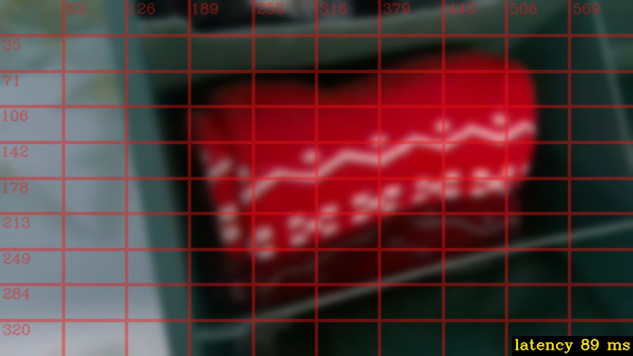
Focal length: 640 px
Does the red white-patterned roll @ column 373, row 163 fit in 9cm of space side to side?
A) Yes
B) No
A) Yes
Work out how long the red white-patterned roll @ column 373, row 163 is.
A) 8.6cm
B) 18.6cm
A) 8.6cm
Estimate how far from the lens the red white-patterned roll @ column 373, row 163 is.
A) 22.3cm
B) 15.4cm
B) 15.4cm
